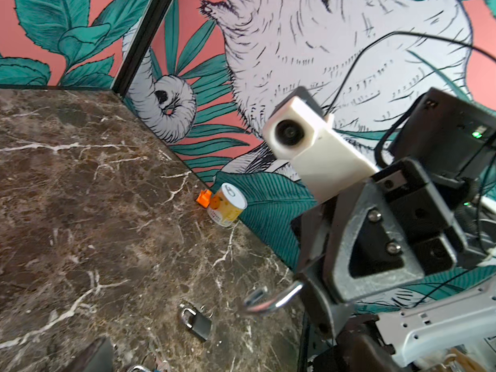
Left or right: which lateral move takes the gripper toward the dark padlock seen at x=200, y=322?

Left

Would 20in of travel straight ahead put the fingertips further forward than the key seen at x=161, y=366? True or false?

True

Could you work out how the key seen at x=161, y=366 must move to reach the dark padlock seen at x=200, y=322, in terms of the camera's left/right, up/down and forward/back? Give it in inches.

Right: 1.6in, up: 0.9in, forward: 2.5in

